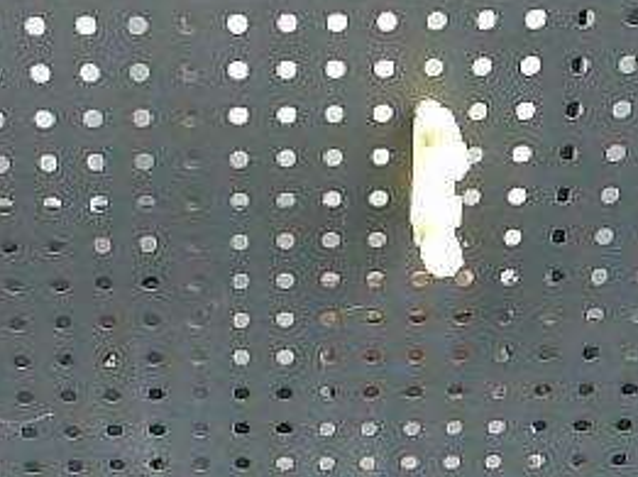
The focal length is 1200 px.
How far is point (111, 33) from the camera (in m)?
0.38
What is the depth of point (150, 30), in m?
0.38
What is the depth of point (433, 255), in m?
0.37
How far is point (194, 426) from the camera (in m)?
0.45
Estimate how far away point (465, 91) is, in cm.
39.1
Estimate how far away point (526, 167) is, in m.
0.40
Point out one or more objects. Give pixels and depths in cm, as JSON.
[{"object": "yellow terminal block", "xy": [436, 206], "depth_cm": 36.7}, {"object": "black perforated pegboard panel", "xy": [50, 199], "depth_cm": 40.4}]
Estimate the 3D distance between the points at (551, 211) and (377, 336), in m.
0.08
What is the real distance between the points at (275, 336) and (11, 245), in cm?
9.9
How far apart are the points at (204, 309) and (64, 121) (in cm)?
8.6
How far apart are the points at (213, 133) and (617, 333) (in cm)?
16.4
